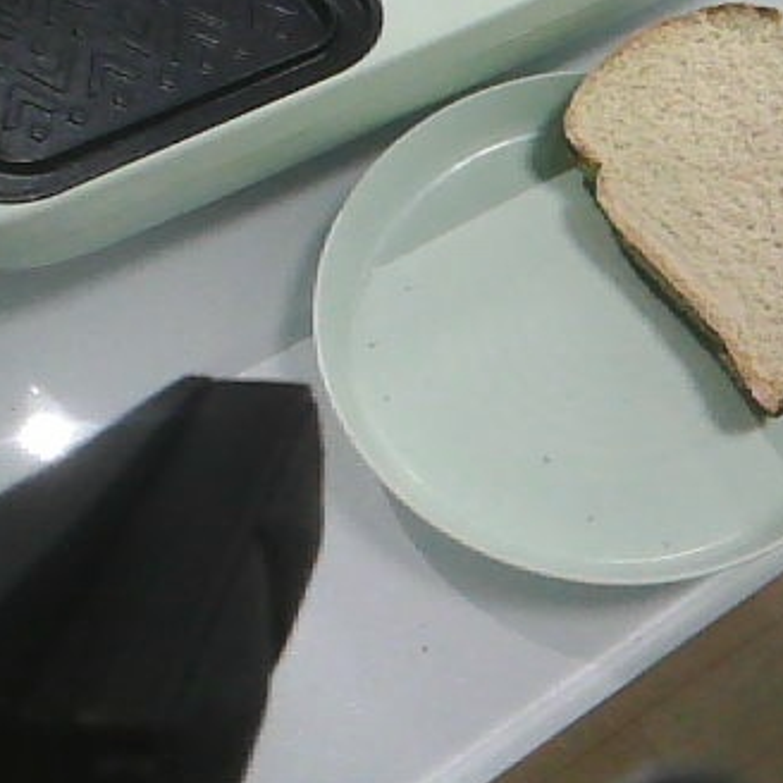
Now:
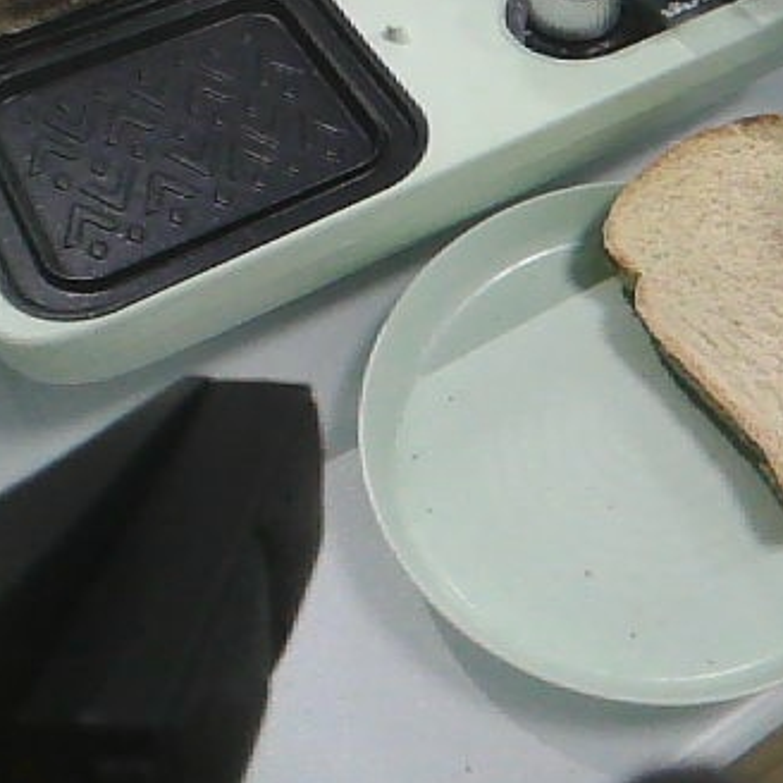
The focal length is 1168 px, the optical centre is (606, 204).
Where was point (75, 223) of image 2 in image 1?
[14, 104]
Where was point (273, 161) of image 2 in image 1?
[220, 43]
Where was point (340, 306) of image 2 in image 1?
[294, 195]
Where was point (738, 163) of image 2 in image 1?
[703, 52]
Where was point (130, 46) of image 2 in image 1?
out of view
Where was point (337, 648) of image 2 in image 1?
hidden
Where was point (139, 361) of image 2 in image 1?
[85, 247]
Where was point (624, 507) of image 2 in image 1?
[583, 395]
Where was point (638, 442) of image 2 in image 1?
[598, 332]
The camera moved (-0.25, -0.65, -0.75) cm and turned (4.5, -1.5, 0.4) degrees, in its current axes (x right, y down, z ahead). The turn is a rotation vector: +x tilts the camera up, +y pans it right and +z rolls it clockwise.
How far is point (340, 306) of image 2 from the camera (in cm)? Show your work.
Same point in image 1: (294, 195)
Lens distortion: small
Without the rotation = (294, 195) rotated by (-4.5, 1.5, -0.4) degrees = (326, 289)
Shift in y = 289 - 306 = -17 px
Pixels from centre = 289 - 204 = 85 px
Depth = (focal length * move down - pixels from centre * move ahead) / shift = (1168 * (-0.65) - 85 * (-0.75)) / (-17) = (-759.2 - (-63.75)) / (-17) = -695.45 / (-17) = 40.9 cm
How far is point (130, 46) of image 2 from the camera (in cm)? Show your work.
Same point in image 1: out of view, so can't triangulate
Estimated depth ≈ 42.1 cm
